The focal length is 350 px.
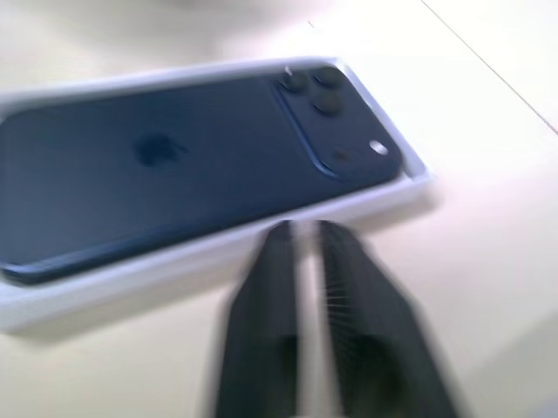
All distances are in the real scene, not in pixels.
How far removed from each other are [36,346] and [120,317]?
0.086ft

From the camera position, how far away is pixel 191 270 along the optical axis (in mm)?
118

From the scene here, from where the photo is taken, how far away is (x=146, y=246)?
11.0cm

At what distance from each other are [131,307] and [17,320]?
3.5cm

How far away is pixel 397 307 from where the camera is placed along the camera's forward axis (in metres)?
0.07

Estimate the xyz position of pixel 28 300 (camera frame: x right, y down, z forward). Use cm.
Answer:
(-7.5, 2.8, 10.4)

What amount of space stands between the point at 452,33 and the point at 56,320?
31.7 centimetres

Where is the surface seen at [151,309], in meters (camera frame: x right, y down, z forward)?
(-0.043, 0.035, 0.118)

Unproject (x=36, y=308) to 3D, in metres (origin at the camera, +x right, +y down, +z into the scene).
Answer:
(-0.075, 0.031, 0.107)

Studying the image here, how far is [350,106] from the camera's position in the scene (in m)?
0.17

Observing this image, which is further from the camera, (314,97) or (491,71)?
(491,71)

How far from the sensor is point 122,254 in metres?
0.11

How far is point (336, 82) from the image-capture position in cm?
17.6

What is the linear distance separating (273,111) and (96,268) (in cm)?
9.9

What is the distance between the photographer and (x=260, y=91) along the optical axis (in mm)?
163

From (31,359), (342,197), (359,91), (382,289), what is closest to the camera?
(382,289)

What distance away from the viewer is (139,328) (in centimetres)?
11.5

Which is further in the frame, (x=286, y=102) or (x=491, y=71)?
(x=491, y=71)

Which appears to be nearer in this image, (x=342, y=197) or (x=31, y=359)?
(x=31, y=359)

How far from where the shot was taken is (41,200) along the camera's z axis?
0.11 metres

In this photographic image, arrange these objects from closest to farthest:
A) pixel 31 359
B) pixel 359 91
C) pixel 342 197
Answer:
1. pixel 31 359
2. pixel 342 197
3. pixel 359 91

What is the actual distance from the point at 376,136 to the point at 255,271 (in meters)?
0.12

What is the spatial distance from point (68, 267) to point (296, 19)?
0.726ft
